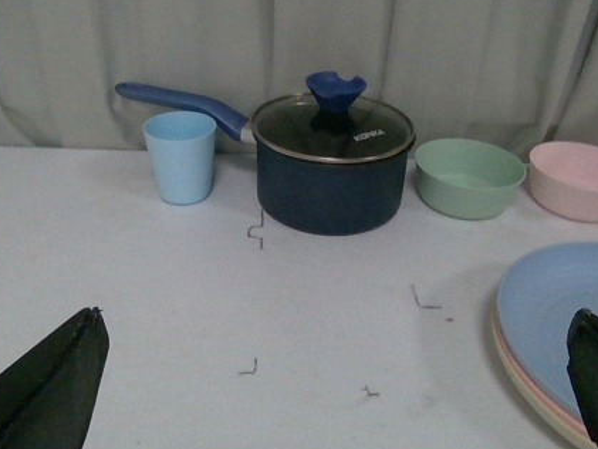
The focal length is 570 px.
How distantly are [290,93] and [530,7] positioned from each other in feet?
0.898

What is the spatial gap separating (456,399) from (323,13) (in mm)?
399

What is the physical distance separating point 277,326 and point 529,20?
0.430 metres

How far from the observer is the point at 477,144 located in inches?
26.30

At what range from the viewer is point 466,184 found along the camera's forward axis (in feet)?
2.203

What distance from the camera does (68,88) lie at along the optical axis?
64.1 centimetres

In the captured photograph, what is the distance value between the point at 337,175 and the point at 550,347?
227 millimetres

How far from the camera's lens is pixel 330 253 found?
55.8 cm

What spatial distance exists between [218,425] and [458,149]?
1.428 feet

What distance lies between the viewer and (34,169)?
26.05 inches

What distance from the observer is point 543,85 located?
655 mm

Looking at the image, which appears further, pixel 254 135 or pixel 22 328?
pixel 254 135

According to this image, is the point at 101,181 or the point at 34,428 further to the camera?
the point at 101,181

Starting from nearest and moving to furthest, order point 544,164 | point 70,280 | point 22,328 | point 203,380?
1. point 203,380
2. point 22,328
3. point 70,280
4. point 544,164

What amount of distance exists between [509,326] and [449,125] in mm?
313

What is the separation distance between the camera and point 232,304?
19.27 inches

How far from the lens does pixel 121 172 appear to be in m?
0.665

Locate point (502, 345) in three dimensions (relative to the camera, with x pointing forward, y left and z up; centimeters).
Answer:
(42.3, -14.7, -8.8)

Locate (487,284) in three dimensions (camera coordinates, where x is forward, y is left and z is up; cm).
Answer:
(52.8, -17.2, -5.4)

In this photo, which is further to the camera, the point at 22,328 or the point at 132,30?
the point at 132,30

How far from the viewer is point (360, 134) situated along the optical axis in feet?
1.828

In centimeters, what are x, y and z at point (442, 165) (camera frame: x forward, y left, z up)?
(67.6, -16.9, 7.0)

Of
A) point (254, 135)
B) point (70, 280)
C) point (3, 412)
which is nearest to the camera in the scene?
point (3, 412)
